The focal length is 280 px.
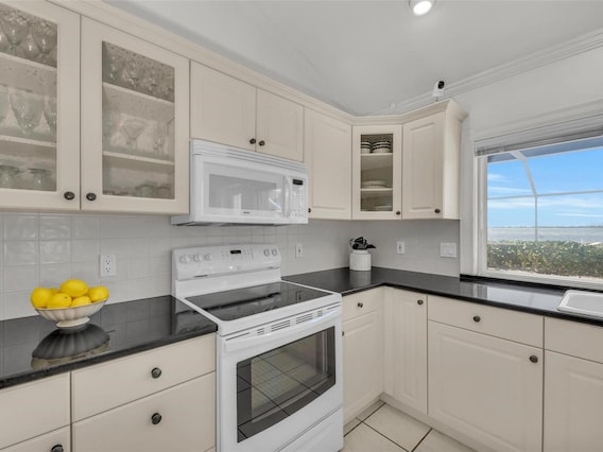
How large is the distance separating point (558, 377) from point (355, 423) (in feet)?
3.82

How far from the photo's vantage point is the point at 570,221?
6.31 feet

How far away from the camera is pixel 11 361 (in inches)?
33.5

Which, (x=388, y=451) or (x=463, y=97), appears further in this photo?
(x=463, y=97)

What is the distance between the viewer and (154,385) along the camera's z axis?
1031 mm

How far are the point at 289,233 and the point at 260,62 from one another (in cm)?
128

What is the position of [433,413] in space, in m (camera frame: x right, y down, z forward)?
(0.82, 1.18, 1.82)

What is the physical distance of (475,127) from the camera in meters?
2.18

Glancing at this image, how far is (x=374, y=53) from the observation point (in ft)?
6.97

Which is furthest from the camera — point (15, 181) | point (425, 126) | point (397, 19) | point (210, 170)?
point (425, 126)

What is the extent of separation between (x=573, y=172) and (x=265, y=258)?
2.09 metres

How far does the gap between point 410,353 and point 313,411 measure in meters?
0.80

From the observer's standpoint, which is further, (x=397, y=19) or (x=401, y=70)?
(x=401, y=70)

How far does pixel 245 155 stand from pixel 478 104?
1802 millimetres

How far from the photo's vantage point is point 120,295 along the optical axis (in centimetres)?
147

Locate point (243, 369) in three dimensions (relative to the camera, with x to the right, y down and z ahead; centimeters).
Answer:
(-26, 63, 122)

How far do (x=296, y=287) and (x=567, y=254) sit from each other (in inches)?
69.4

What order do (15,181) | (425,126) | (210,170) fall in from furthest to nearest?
(425,126) → (210,170) → (15,181)

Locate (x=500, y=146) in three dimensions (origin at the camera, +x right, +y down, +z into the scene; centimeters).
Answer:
(141, -56, 208)

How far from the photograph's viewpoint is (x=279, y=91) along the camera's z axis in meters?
1.80

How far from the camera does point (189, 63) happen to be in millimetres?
1419

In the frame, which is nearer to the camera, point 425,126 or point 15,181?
point 15,181

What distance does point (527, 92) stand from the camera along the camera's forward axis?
196 cm
